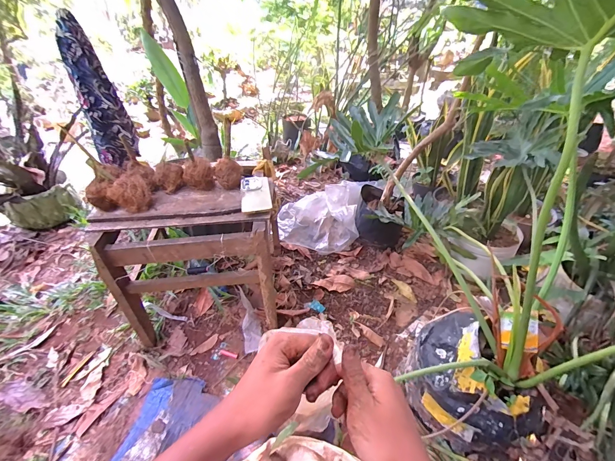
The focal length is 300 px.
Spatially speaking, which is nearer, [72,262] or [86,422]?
[86,422]

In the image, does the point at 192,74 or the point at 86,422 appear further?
the point at 192,74

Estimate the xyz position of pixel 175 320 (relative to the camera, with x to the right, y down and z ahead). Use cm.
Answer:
(-46.0, 31.4, 104.9)

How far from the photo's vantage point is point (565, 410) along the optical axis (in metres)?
0.801

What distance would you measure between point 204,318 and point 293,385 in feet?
2.897

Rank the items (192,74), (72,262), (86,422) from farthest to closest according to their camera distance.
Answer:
(72,262) > (192,74) > (86,422)

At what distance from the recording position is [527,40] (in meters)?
0.372

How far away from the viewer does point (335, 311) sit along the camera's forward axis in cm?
105.7

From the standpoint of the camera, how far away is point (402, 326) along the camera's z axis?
100.4cm

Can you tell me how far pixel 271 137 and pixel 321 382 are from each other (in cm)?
196.5

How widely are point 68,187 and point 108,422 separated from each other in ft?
4.109

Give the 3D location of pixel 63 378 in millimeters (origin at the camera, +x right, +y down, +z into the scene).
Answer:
(-745, 450, 917)

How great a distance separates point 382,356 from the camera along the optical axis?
91.0 centimetres

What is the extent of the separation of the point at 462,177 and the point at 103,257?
1279 millimetres

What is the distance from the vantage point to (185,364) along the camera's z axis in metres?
0.926

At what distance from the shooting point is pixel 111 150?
0.872 metres

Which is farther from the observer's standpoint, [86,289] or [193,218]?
[86,289]

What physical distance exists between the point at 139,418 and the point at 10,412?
358 mm

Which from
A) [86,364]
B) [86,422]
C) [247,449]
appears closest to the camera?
[247,449]

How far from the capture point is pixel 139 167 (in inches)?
31.86

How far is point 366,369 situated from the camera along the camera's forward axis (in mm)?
321

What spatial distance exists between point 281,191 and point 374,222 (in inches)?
26.16

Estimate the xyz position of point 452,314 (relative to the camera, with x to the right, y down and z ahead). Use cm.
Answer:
(36.0, 20.8, 74.5)
